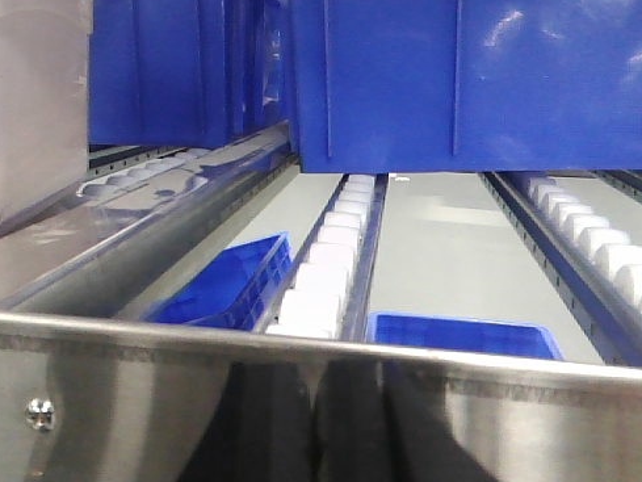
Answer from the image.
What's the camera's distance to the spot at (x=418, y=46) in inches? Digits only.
20.1
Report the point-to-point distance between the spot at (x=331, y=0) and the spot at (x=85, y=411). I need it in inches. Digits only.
16.4
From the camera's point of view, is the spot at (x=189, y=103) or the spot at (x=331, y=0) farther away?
spot at (x=189, y=103)
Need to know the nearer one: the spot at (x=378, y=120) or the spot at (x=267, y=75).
spot at (x=378, y=120)
